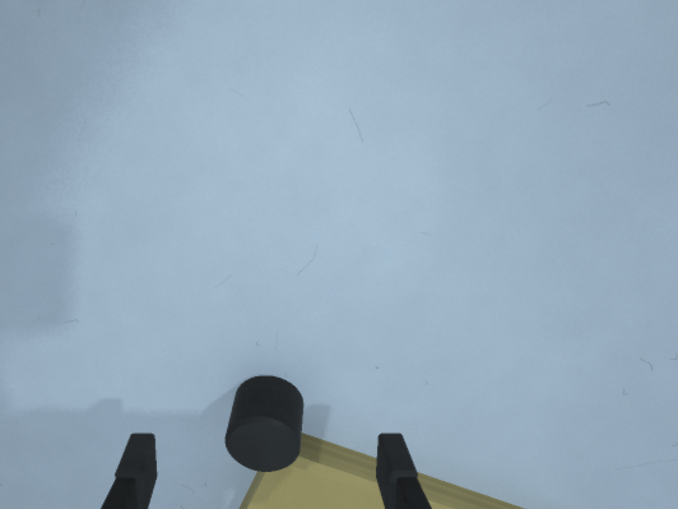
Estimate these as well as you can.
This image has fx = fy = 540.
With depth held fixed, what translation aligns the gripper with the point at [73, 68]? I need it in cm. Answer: left: 5.3, then up: 10.9
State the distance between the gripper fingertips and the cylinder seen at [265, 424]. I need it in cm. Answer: 1.5
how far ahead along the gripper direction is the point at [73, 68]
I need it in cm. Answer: 2.0
